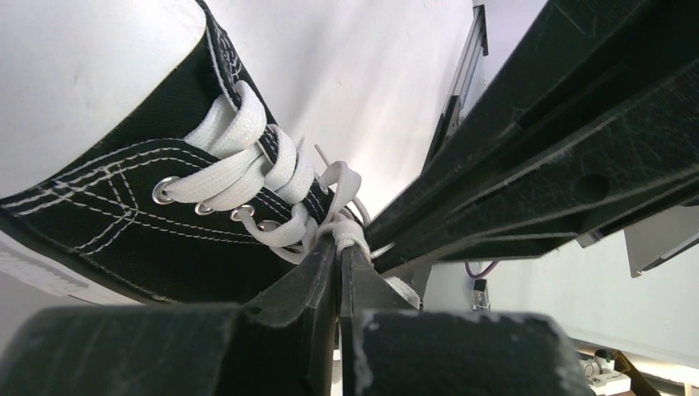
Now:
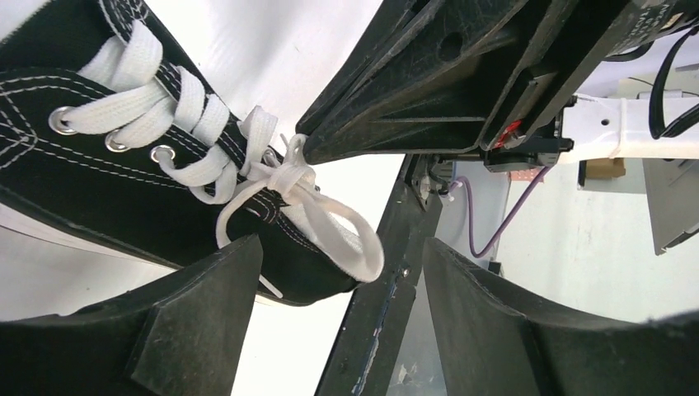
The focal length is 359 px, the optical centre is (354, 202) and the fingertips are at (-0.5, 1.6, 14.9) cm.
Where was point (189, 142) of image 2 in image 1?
[274, 201]
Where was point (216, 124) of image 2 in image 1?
[304, 184]
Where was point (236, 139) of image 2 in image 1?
[318, 195]
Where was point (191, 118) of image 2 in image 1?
[283, 179]
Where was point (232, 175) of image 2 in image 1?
[312, 230]
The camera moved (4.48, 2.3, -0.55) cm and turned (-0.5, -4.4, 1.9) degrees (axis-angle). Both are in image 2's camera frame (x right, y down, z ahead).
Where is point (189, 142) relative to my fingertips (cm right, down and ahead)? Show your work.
Match in image 1: (274, 201)
Lens distortion: small
Corrected for the turn = (274, 201) rotated by (0.5, 4.4, -1.9) degrees = (302, 200)
Disparity in x = 302 - 189 = 113 px
Pixels from centre = 302 - 354 = -52 px
Depth = (focal length * move right - pixels from centre * move ahead) / disparity = (359 * 4.48 - (-52) * (-0.55)) / 113 = (1608.32 - 28.6) / 113 = 1579.72 / 113 = 14.0 cm
Right of the camera = (x - centre x) * depth / focal length = (189 - 354) * 14.0 / 359 = -6.4 cm
Down from the camera = (y - centre y) * depth / focal length = (142 - 202) * 14.0 / 359 = -2.3 cm
From the fingertips = (right, down, depth) - fingertips = (-6.4, -2.3, 14.0) - (-0.5, 1.6, 14.9) = (-5.9, -3.9, -0.9) cm
Between the fingers? no
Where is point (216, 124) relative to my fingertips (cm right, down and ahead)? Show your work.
Match in image 1: (304, 184)
Lens distortion: small
Corrected for the turn = (304, 184) rotated by (0.5, 4.4, -1.9) degrees = (331, 182)
Disparity in x = 331 - 216 = 115 px
Pixels from centre = 331 - 354 = -23 px
Depth = (focal length * move right - pixels from centre * move ahead) / disparity = (359 * 4.48 - (-23) * (-0.55)) / 115 = (1608.32 - 12.65) / 115 = 1595.67 / 115 = 13.9 cm
Right of the camera = (x - centre x) * depth / focal length = (216 - 354) * 13.9 / 359 = -5.3 cm
Down from the camera = (y - centre y) * depth / focal length = (124 - 202) * 13.9 / 359 = -3.0 cm
From the fingertips = (right, down, depth) - fingertips = (-5.3, -3.0, 13.9) - (-0.5, 1.6, 14.9) = (-4.8, -4.6, -1.0) cm
Between the fingers? no
